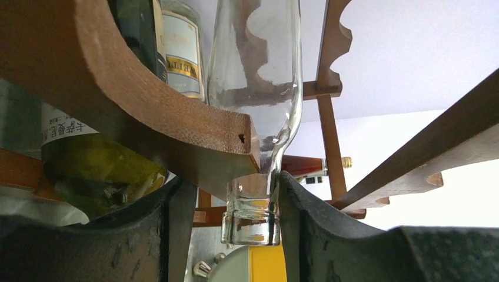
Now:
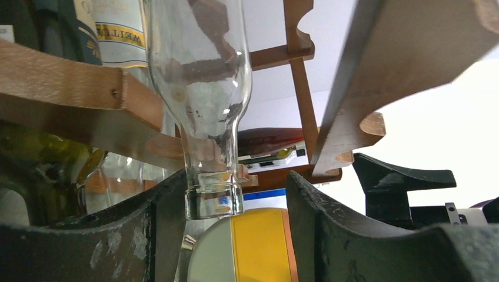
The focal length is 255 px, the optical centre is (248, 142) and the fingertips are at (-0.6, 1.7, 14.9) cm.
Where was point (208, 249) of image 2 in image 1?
[224, 277]
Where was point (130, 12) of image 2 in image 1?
[188, 45]
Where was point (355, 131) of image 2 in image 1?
[419, 181]
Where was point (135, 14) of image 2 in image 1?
[191, 47]
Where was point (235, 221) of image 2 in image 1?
[253, 252]
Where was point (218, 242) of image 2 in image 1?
[235, 272]
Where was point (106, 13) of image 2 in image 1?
[170, 46]
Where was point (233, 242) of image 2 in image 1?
[250, 274]
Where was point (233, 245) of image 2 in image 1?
[250, 276]
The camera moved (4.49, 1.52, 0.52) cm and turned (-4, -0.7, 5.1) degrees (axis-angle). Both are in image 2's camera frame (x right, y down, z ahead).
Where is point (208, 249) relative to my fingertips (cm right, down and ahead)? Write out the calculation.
Same point in image 1: (224, 277)
Lens distortion: small
Without the rotation = (224, 277) rotated by (4, 0.7, -5.1) degrees = (239, 256)
Disparity in x = 239 - 208 = 31 px
Pixels from centre = 239 - 248 = -9 px
Depth = (focal length · move right - pixels from centre · move ahead) / disparity = (255 · 4.49 - (-9) · 0.52) / 31 = (1144.95 - (-4.68)) / 31 = 1149.63 / 31 = 37.1 cm
Right of the camera = (x - centre x) · depth / focal length = (208 - 248) · 37.1 / 255 = -5.8 cm
Down from the camera = (y - centre y) · depth / focal length = (249 - 142) · 37.1 / 255 = 15.6 cm
Offset = (right, down, depth) - fingertips = (-5.8, 15.6, 37.1) - (-0.6, 1.7, 14.9) = (-5.2, 13.9, 22.2) cm
Between the fingers? no
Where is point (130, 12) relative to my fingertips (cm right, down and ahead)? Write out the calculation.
Same point in image 1: (188, 45)
Lens distortion: small
Without the rotation = (188, 45) rotated by (4, 0.7, -5.1) degrees = (180, 30)
Disparity in x = 180 - 130 = 50 px
Pixels from centre = 180 - 248 = -68 px
Depth = (focal length · move right - pixels from centre · move ahead) / disparity = (255 · 4.49 - (-68) · 0.52) / 50 = (1144.95 - (-35.36)) / 50 = 1180.31 / 50 = 23.6 cm
Right of the camera ≈ -11.1 cm
Down from the camera ≈ -12.3 cm
Offset = (right, down, depth) - fingertips = (-11.1, -12.3, 23.6) - (-0.6, 1.7, 14.9) = (-10.5, -14.0, 8.7) cm
Between the fingers? no
